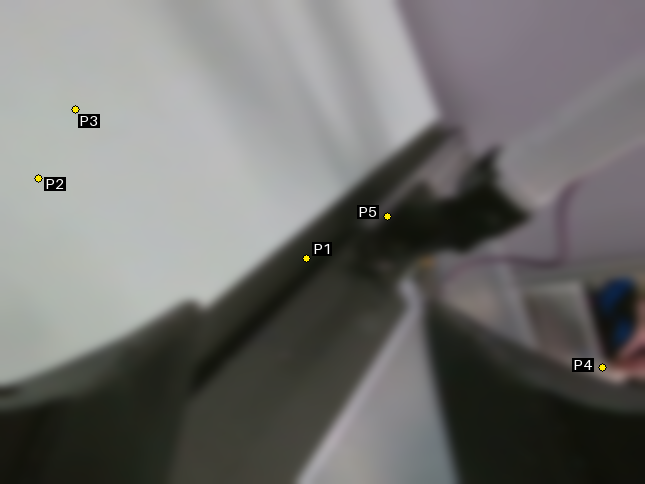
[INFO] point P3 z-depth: 0.274 meters
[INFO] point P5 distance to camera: 0.518 meters
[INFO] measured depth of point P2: 0.250 meters
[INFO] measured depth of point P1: 0.421 meters
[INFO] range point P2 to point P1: 0.232 meters
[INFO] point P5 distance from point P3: 0.340 meters
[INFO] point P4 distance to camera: 0.808 meters
